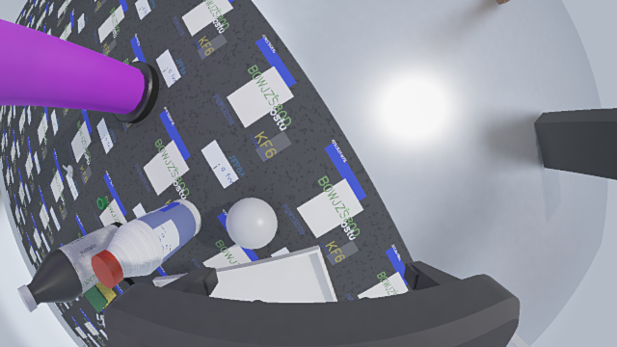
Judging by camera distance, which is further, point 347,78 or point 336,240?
point 347,78

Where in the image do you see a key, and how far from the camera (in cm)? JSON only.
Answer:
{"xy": [68, 170], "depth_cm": 24.6}

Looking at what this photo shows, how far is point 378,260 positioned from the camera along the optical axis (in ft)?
0.893

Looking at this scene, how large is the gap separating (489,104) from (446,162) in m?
0.514

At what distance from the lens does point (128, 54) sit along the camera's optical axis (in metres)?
0.229

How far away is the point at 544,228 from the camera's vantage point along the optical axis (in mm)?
1116

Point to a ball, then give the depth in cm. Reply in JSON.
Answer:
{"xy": [252, 223], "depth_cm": 20.7}

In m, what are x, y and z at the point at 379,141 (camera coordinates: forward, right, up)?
(1.011, 0.338, 0.154)

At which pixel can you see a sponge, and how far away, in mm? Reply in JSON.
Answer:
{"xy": [99, 296], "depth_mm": 245}

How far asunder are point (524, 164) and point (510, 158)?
209mm

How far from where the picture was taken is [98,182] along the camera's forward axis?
0.253 meters

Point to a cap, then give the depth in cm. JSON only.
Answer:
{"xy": [127, 282], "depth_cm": 26.2}

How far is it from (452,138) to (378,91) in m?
0.490

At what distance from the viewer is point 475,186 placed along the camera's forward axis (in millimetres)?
1049

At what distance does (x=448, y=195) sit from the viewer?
1.051 meters

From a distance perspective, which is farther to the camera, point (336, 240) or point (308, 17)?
point (308, 17)

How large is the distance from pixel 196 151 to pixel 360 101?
0.886 metres

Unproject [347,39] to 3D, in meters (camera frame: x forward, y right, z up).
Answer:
(0.946, 0.193, 0.666)

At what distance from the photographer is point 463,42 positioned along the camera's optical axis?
942mm

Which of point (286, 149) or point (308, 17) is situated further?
point (308, 17)

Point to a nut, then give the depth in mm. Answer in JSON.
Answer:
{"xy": [102, 202], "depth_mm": 247}

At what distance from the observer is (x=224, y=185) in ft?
0.842

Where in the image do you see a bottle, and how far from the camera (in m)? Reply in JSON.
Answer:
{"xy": [147, 242], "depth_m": 0.153}
